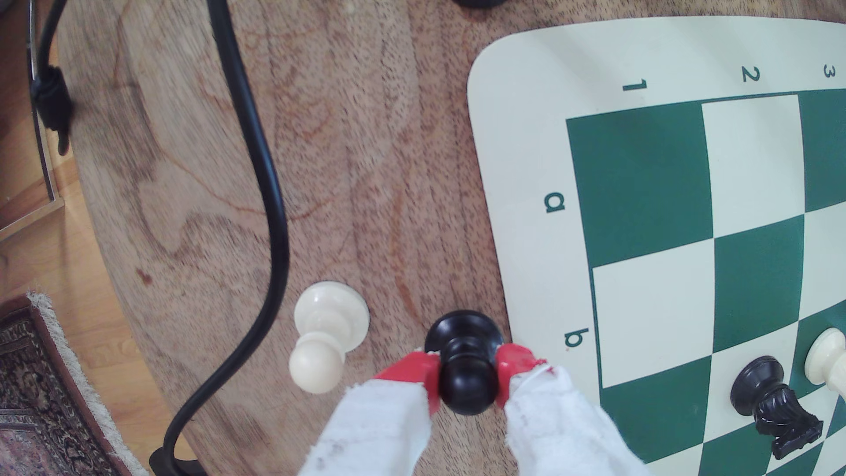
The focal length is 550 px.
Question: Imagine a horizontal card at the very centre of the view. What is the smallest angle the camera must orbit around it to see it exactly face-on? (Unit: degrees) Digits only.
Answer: 18

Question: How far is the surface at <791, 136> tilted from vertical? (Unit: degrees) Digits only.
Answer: 89

